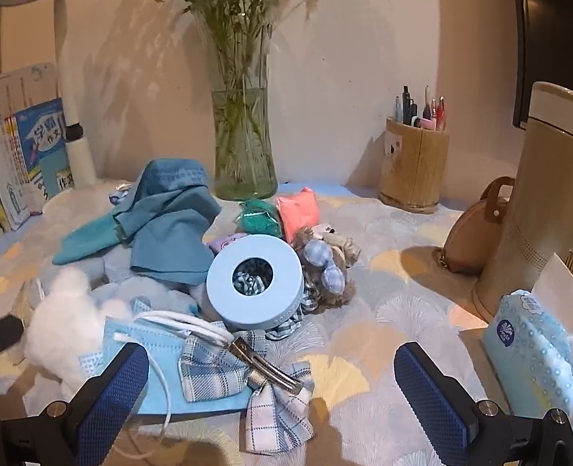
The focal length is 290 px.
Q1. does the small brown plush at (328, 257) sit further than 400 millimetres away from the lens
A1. no

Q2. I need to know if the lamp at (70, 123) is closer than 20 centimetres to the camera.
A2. no

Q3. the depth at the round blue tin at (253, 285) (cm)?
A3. about 19.9 centimetres

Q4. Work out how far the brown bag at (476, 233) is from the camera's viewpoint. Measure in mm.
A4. about 234 millimetres

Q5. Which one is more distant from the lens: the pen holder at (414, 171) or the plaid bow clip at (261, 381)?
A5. the pen holder

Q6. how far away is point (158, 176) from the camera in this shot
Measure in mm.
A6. about 211 millimetres

